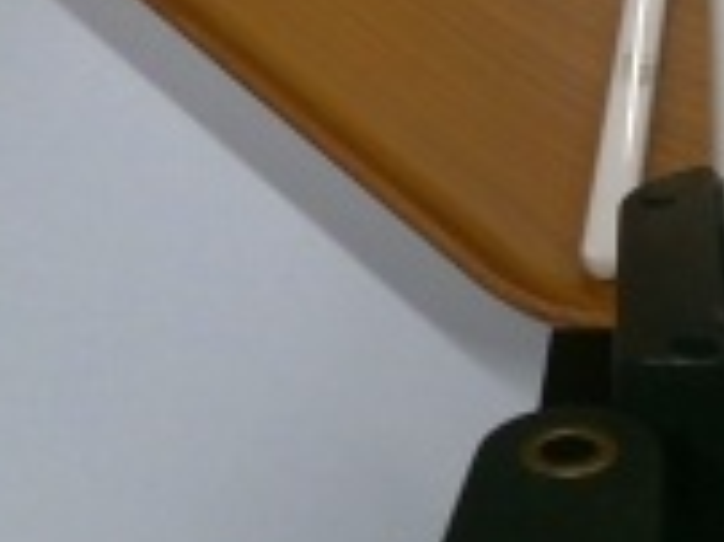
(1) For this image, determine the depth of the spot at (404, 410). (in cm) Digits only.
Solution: 18.2
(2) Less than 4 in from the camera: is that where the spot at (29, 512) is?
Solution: no
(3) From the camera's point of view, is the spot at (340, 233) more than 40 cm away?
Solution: no
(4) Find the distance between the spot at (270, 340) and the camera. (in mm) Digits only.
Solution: 191
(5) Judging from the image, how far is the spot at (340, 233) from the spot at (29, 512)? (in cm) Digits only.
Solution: 6.1
